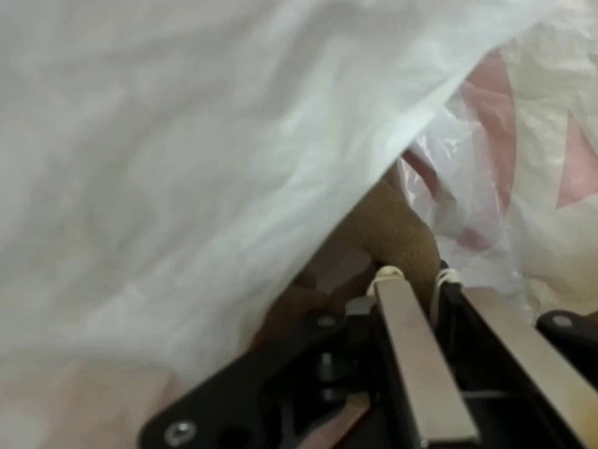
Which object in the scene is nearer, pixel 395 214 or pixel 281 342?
pixel 281 342

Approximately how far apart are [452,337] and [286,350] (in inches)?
2.39

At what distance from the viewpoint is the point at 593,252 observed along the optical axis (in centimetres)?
21.2

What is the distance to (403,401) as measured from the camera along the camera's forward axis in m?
0.082

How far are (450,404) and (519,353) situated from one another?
0.028 meters

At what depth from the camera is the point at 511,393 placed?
96mm

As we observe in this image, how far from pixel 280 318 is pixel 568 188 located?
15.8 cm

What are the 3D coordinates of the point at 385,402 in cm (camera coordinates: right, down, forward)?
(1.8, 3.6, 9.1)

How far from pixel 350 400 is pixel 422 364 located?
0.133 feet

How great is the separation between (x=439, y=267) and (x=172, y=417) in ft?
0.337

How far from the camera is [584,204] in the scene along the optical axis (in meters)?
0.216

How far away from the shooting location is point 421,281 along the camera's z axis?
152 millimetres

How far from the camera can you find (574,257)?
21.3 centimetres

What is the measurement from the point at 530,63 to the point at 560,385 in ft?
0.610

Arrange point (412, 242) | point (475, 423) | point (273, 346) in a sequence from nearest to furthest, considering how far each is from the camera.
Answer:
point (475, 423) < point (273, 346) < point (412, 242)

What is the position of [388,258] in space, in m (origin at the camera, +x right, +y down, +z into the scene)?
(0.031, 0.012, 0.155)

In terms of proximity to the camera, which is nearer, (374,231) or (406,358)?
(406,358)

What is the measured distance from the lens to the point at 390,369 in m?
0.092

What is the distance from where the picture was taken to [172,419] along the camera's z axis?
0.085 meters

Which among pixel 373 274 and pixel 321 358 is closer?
pixel 321 358

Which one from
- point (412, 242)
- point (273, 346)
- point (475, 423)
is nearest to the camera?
point (475, 423)

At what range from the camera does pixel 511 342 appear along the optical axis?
103mm

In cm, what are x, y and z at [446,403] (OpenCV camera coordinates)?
(2.6, 3.2, 8.0)
